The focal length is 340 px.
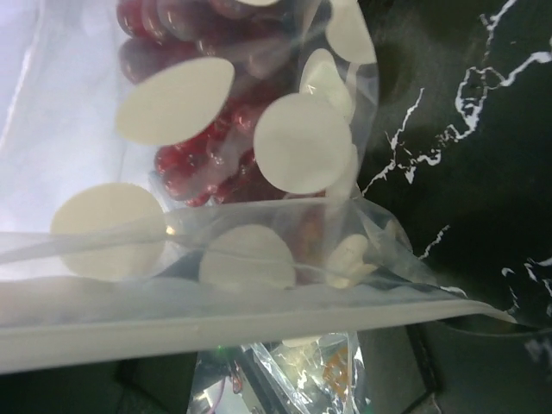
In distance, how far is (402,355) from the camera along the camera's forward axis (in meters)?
0.083

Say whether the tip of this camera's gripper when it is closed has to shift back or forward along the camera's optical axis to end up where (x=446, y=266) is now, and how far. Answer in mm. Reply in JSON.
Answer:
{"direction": "back", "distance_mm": 22}

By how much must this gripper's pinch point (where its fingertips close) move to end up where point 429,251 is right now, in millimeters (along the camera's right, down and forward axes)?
(60, -3, -18)

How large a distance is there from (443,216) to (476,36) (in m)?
0.058

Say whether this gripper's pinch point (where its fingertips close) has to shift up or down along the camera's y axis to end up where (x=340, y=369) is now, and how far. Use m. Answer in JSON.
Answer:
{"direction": "down", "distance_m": 0.085}

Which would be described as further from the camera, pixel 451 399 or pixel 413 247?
pixel 413 247

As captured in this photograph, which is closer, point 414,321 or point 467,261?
point 414,321

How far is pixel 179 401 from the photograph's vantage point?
0.350 feet

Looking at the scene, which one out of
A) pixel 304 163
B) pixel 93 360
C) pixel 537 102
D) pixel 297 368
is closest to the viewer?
pixel 93 360

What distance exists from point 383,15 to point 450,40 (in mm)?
28

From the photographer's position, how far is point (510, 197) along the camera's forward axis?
0.100m

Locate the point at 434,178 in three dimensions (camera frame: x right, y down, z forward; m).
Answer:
(0.055, -0.012, 0.119)

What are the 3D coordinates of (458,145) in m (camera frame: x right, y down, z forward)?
(0.058, -0.021, 0.109)

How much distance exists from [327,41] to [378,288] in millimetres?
88

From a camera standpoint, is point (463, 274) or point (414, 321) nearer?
point (414, 321)

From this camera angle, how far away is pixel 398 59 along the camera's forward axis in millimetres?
117

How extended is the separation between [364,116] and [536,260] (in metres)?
0.075

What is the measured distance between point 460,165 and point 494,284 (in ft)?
0.137

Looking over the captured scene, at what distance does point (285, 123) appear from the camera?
0.377ft

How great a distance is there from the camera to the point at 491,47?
92 mm

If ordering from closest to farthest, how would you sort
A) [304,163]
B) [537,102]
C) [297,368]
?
[537,102]
[304,163]
[297,368]

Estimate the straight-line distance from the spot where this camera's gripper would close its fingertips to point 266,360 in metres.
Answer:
0.236

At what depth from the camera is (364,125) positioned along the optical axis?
0.135m

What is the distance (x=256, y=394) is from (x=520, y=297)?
0.362 metres

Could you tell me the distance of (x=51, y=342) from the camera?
1.90 inches

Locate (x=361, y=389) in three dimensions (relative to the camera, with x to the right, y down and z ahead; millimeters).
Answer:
(50, 108, 202)

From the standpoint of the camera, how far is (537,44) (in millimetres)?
84
